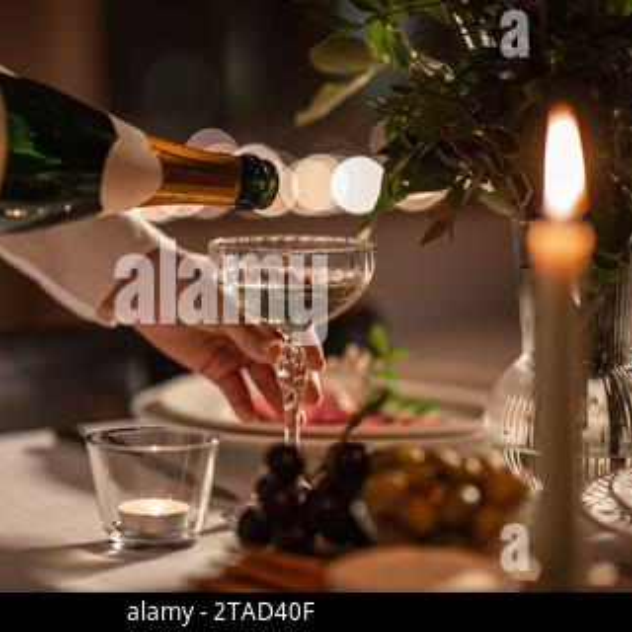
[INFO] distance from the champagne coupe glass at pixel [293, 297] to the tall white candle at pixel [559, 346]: 0.39m
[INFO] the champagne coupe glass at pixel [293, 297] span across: 0.08m
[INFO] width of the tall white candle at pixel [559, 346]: 0.02m
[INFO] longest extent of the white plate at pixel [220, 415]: 0.27m
